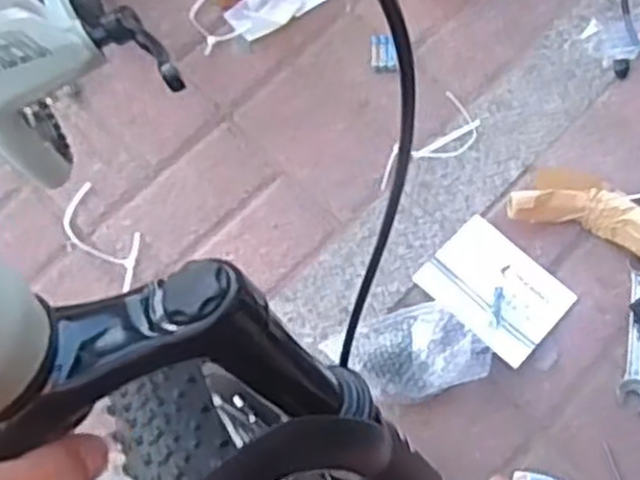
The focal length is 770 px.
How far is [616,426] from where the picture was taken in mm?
719

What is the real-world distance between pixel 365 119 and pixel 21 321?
66.4cm

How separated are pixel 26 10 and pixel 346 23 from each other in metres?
0.40

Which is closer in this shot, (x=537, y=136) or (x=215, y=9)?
(x=537, y=136)

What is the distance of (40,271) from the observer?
91.9 cm

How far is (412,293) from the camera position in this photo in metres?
0.82

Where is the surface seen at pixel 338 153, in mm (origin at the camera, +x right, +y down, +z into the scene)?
(26, -98, 878)

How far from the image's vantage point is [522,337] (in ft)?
2.49

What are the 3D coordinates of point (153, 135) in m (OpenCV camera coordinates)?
(-0.181, -0.121, 0.937)

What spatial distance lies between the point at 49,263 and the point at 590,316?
0.59 metres

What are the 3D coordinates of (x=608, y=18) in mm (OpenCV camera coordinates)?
(341, -264, 849)

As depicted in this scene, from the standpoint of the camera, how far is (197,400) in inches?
15.70

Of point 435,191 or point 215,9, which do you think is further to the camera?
point 215,9

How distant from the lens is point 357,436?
37.8 cm

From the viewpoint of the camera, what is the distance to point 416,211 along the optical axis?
840 millimetres

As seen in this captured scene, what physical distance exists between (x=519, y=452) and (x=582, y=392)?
0.09 meters

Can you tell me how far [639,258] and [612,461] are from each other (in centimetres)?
20.6

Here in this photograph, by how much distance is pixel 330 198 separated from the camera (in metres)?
0.86

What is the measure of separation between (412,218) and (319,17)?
28.5 centimetres

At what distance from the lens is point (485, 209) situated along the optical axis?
0.82m
